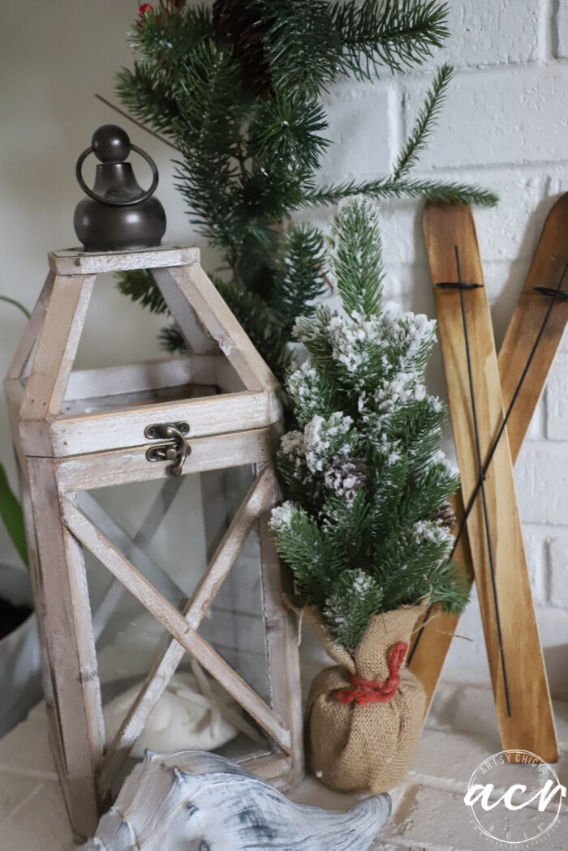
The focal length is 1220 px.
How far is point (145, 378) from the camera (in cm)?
90.0
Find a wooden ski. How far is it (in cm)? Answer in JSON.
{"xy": [497, 485], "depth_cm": 91.4}
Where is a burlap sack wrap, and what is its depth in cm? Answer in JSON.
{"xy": [365, 705], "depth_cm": 85.2}
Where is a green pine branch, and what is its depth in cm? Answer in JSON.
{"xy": [403, 190], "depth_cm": 88.3}
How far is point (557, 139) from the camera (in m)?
0.868
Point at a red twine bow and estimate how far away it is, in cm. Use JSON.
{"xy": [376, 688], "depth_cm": 85.3}
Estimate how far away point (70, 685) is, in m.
0.816
